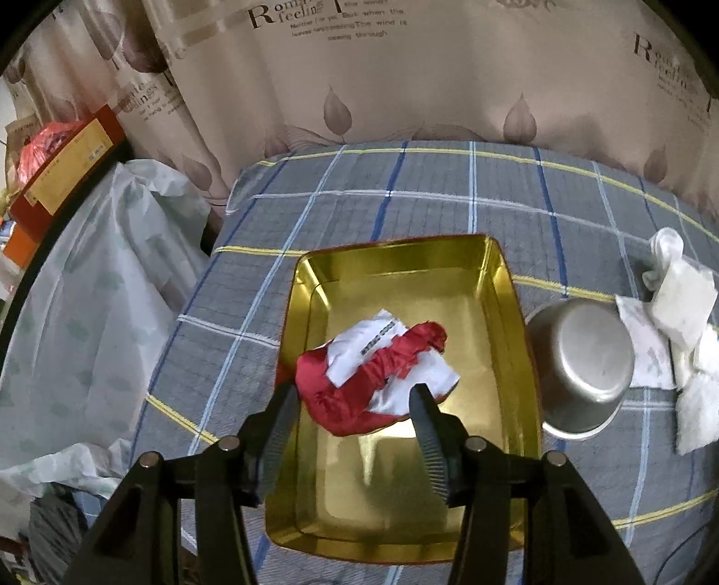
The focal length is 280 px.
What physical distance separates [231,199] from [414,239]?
1.227 feet

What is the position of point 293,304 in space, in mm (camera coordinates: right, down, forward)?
(-53, 9, 225)

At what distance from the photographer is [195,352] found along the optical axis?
27.0 cm

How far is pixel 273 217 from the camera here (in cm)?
36.9

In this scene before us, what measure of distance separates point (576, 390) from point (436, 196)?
261 mm

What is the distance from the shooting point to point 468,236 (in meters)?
0.22

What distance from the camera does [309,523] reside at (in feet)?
0.53

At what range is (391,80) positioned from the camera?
323 mm

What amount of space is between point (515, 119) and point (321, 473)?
49.3 centimetres

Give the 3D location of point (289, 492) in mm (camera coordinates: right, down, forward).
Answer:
(-52, 150, 168)

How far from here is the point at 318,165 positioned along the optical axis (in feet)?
1.38

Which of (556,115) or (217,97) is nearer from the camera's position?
(556,115)

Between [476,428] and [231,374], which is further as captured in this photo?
[231,374]

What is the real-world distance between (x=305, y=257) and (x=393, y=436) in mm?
167

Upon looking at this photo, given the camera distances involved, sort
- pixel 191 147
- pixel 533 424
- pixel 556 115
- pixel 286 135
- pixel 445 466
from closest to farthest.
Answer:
pixel 445 466, pixel 533 424, pixel 556 115, pixel 191 147, pixel 286 135

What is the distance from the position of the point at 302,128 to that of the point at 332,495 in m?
0.53

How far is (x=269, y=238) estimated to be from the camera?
13.61 inches

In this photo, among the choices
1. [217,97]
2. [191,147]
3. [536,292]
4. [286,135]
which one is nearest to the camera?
[536,292]

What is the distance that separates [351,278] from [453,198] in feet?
0.53

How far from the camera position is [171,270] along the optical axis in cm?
64.4

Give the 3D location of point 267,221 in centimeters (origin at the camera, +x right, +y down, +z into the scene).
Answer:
(-12.5, -9.9, 36.5)

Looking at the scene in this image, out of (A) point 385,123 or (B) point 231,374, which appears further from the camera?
(A) point 385,123

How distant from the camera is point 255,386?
9.28 inches
